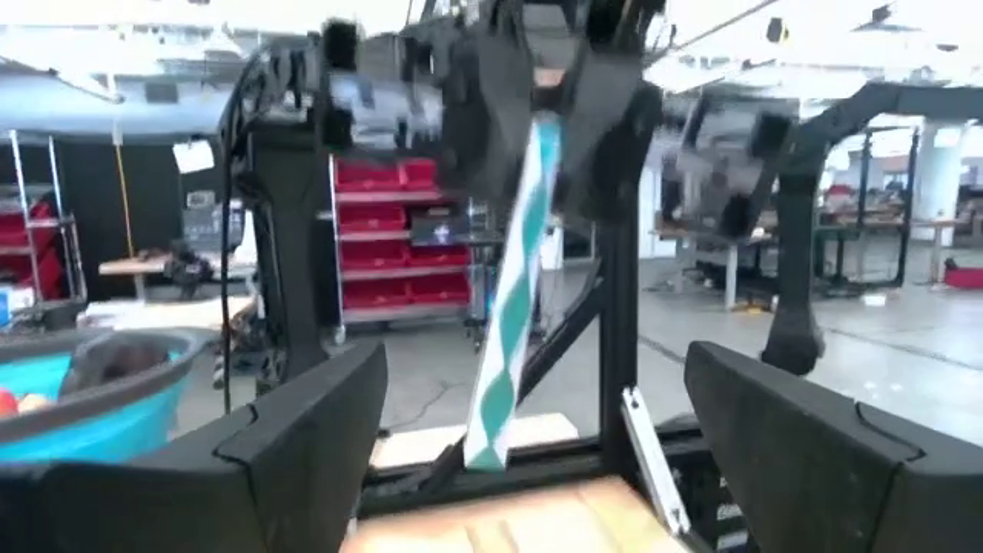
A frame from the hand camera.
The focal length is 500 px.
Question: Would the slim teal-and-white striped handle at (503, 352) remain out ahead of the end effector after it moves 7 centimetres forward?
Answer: no

